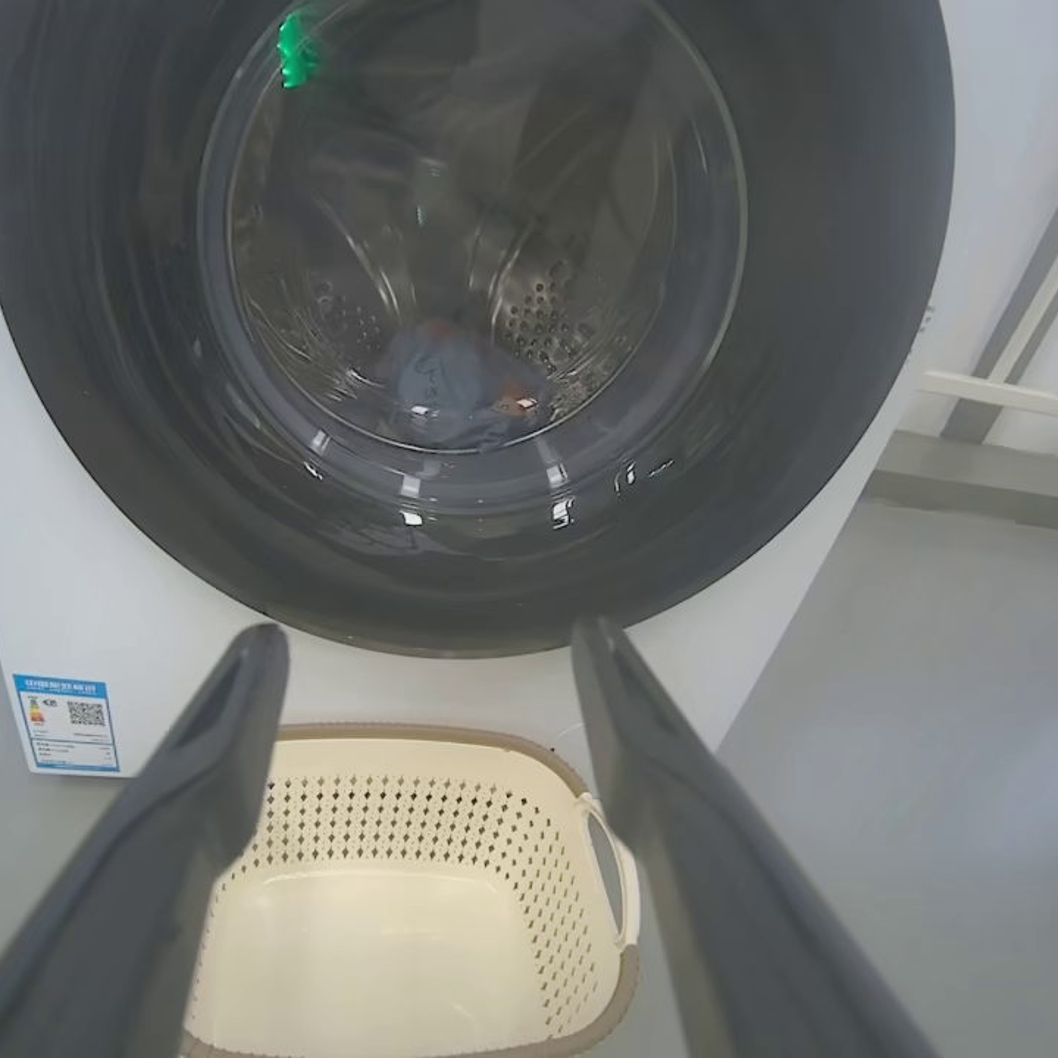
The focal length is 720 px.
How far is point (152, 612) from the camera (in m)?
0.478
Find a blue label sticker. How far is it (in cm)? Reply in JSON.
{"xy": [62, 707], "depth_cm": 52.2}
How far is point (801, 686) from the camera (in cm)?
82.7
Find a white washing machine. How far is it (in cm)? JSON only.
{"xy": [238, 332], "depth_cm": 40.2}
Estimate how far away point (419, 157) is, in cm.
38.2
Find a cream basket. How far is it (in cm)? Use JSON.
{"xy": [415, 938], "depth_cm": 52.5}
